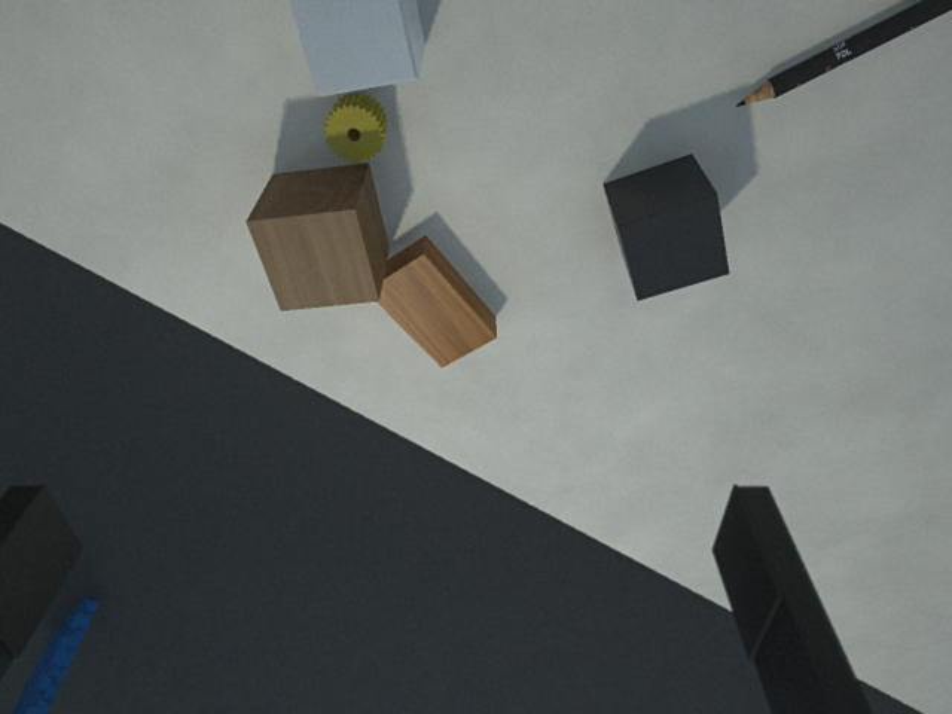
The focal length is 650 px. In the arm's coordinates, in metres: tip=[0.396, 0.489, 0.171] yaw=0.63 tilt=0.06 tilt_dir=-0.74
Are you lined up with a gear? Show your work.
Gear: pixel (360, 136)
Going straight down, the gripper lands at: (442, 90)
Gap right in the image ~ -0.034 m
Gap up in the image ~ -0.015 m
Image right, in the arm's axes = (cos(yaw), sin(yaw)) = (cos(0.63), sin(0.63)) = (0.808, 0.589)
Image up, in the arm's axes = (-sin(yaw), cos(yaw)) = (-0.589, 0.808)
Move = gap right * image right + gap up * image up = -0.034 * (0.808, 0.589) + (-0.015) * (-0.589, 0.808) = (-0.019, -0.032) m
Target = tip + move = (0.396, 0.489) + (-0.019, -0.032) = (0.377, 0.457) m
Length of the move = sqrt((-0.019)**2 + (-0.032)**2) = 0.037 m
Lined up (within 0.02 m)? 0.037 >= 0.02, so no
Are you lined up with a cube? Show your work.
Cube: pixel (668, 226)
Going straight down, the gripper lands at: (442, 90)
Gap right in the image ~ 0.091 m
Gap up in the image ~ -0.043 m
Image right, in the arm's axes = (cos(yaw), sin(yaw)) = (cos(0.63), sin(0.63)) = (0.808, 0.589)
Image up, in the arm's axes = (-sin(yaw), cos(yaw)) = (-0.589, 0.808)
Move = gap right * image right + gap up * image up = 0.091 * (0.808, 0.589) + (-0.043) * (-0.589, 0.808) = (0.099, 0.019) m
Target = tip + move = (0.396, 0.489) + (0.099, 0.019) = (0.495, 0.508) m
Length of the move = sqrt(0.099**2 + 0.019**2) = 0.101 m
Lined up (within 0.02 m)? 0.101 >= 0.02, so no
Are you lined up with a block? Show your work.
Block: pixel (322, 237)
Going straight down, the gripper lands at: (442, 90)
Gap right in the image ~ -0.049 m
Gap up in the image ~ -0.043 m
Image right, in the arm's axes = (cos(yaw), sin(yaw)) = (cos(0.63), sin(0.63)) = (0.808, 0.589)
Image up, in the arm's axes = (-sin(yaw), cos(yaw)) = (-0.589, 0.808)
Move = gap right * image right + gap up * image up = -0.049 * (0.808, 0.589) + (-0.043) * (-0.589, 0.808) = (-0.014, -0.064) m
Target = tip + move = (0.396, 0.489) + (-0.014, -0.064) = (0.382, 0.425) m
Length of the move = sqrt((-0.014)**2 + (-0.064)**2) = 0.066 m
Lined up (within 0.02 m)? 0.066 >= 0.02, so no
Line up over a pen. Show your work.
Pen: pixel (850, 49)
Going straight down, the gripper lands at: (442, 90)
Gap right in the image ~ 0.158 m
Gap up in the image ~ 0.015 m
Image right, in the arm's axes = (cos(yaw), sin(yaw)) = (cos(0.63), sin(0.63)) = (0.808, 0.589)
Image up, in the arm's axes = (-sin(yaw), cos(yaw)) = (-0.589, 0.808)
Move = gap right * image right + gap up * image up = 0.158 * (0.808, 0.589) + 0.015 * (-0.589, 0.808) = (0.119, 0.105) m
Target = tip + move = (0.396, 0.489) + (0.119, 0.105) = (0.515, 0.594) m
Length of the move = sqrt(0.119**2 + 0.105**2) = 0.159 m
Lined up already (within 0.02 m)? 0.159 >= 0.02, so no
